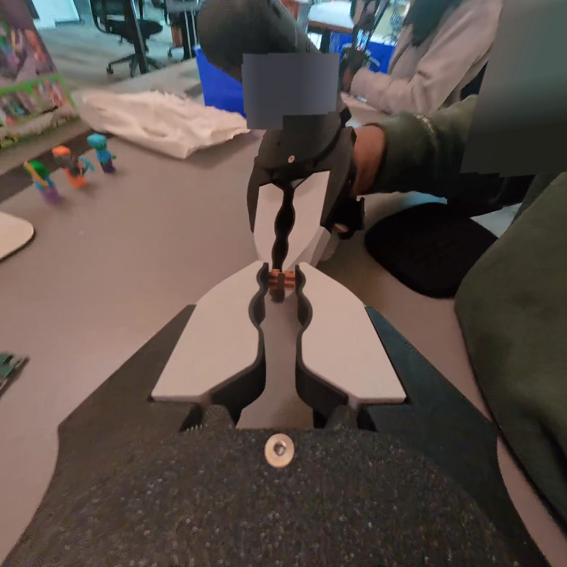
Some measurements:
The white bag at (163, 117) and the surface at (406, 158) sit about 0.38m from each other.
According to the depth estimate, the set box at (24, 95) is 0.36m from the camera.
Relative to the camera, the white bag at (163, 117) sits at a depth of 0.39m.
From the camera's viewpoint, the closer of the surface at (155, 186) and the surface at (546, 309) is the surface at (546, 309).
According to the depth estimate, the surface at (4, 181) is 0.30m from the camera.
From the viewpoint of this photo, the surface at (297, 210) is 0.18m away.
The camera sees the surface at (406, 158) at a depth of 0.26m.
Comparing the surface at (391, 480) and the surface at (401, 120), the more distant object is the surface at (401, 120).
